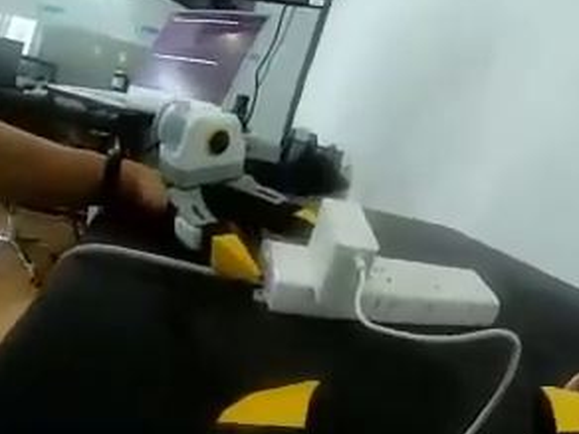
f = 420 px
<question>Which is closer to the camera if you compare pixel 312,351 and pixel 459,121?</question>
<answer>pixel 312,351</answer>
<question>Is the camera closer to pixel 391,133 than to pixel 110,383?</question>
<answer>No.</answer>
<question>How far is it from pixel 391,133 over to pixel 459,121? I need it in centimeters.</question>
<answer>37.2</answer>
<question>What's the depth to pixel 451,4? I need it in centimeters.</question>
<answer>112.2</answer>
